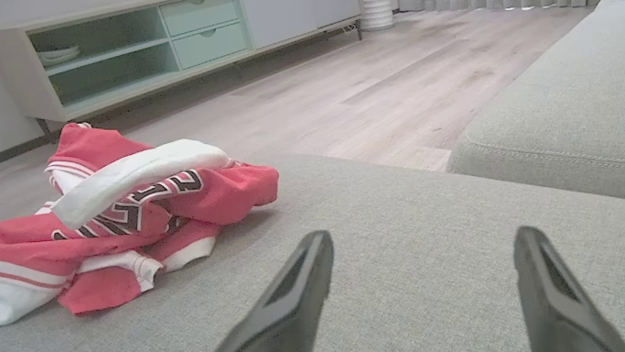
Query: Out of the spot at pixel x=245, y=24 and the spot at pixel x=147, y=263, which one is the farther away?
Result: the spot at pixel x=245, y=24
Query: Please determine how far apart the spot at pixel x=179, y=185 and the spot at pixel x=339, y=16 are.
Result: 2899 mm
Query: Tell me how far into the scene the spot at pixel x=339, y=16 sits, measured from the camera.
Result: 3078 mm
Query: From where the camera sits, does the spot at pixel x=137, y=42 lie nearer than the spot at pixel x=16, y=290? Reply YES or NO.
Result: NO
